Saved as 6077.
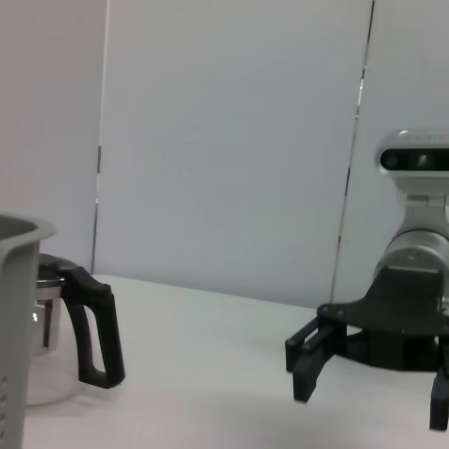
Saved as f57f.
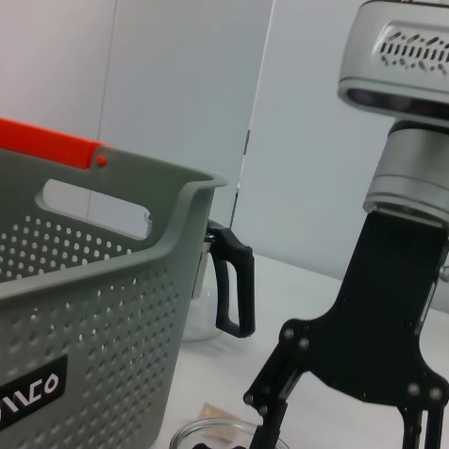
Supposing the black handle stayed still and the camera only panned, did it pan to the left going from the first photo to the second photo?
yes
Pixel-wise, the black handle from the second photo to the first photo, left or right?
left
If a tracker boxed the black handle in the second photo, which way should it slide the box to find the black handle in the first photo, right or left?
left
